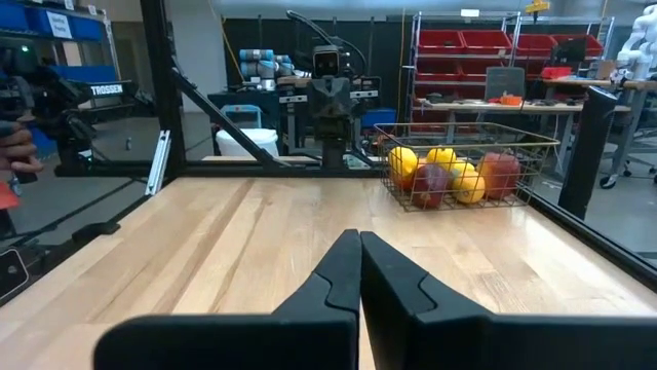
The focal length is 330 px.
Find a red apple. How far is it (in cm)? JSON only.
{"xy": [498, 165], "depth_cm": 61.5}
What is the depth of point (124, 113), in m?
0.842
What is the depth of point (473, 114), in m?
3.496
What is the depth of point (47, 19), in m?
3.571
